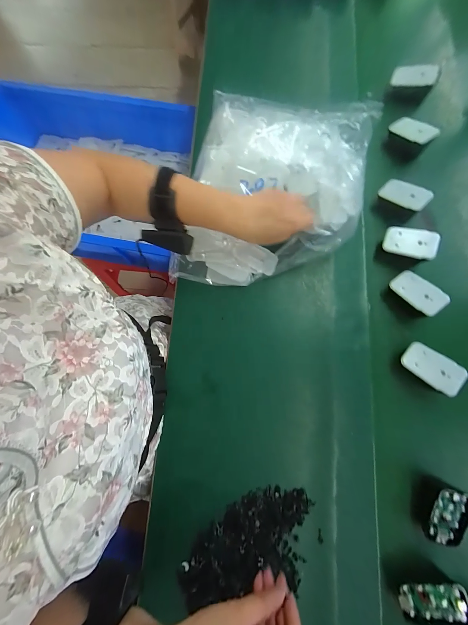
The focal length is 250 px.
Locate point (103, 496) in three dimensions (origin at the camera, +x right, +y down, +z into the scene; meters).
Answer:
(-0.100, 0.140, 0.190)

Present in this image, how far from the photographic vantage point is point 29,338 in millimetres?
172

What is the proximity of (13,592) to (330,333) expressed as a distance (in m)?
0.388

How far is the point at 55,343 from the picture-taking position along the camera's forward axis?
0.612ft

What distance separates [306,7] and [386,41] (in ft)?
2.937

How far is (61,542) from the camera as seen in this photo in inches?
6.67

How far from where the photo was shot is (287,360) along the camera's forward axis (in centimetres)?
39.1

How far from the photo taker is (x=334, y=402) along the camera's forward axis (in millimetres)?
357

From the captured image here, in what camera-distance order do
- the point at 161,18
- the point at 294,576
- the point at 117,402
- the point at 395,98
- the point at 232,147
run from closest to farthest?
the point at 117,402 < the point at 294,576 < the point at 232,147 < the point at 395,98 < the point at 161,18

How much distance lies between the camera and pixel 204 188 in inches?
12.05

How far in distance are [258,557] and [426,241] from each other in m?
0.479

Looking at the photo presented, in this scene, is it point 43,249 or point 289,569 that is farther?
point 289,569

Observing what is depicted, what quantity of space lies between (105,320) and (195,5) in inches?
69.25

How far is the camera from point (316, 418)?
14.09 inches

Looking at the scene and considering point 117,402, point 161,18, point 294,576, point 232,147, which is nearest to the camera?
point 117,402

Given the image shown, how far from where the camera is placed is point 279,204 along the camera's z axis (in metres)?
0.308

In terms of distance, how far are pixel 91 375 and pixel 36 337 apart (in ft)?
0.165

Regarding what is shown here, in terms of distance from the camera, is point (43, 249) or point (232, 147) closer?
point (43, 249)

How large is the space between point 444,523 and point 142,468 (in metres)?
0.380

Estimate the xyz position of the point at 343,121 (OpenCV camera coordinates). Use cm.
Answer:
(16.6, -29.0, 37.7)

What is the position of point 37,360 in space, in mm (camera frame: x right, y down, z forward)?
(-135, 33, 171)

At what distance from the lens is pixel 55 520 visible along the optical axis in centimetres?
17.5

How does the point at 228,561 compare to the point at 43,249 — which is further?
the point at 228,561
